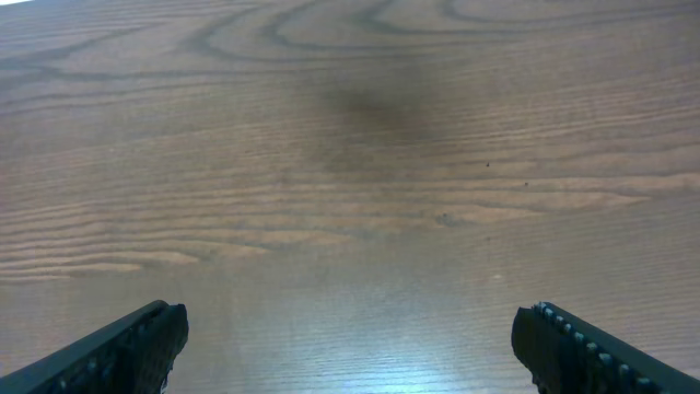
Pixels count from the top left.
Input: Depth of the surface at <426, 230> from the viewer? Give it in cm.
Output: Around 35.0 cm.
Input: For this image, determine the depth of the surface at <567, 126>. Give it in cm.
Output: Around 36.2 cm.
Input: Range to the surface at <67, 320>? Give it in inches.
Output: Around 14.1 in.
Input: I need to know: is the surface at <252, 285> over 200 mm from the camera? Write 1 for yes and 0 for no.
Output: 1
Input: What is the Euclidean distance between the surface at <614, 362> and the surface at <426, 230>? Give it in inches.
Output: Around 11.3 in.
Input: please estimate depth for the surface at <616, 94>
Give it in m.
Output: Around 0.365 m.
